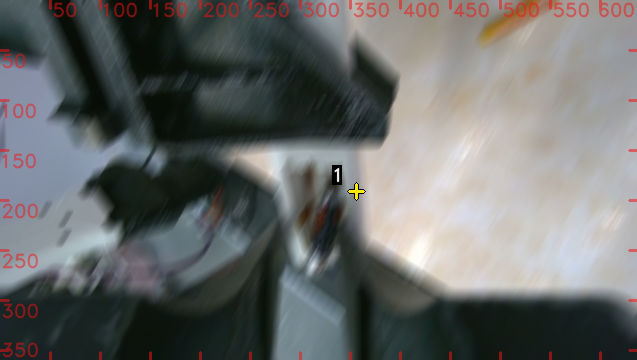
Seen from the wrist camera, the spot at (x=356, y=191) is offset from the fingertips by 1.9 centimetres right.
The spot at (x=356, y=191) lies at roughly 13.2 centimetres from the camera.
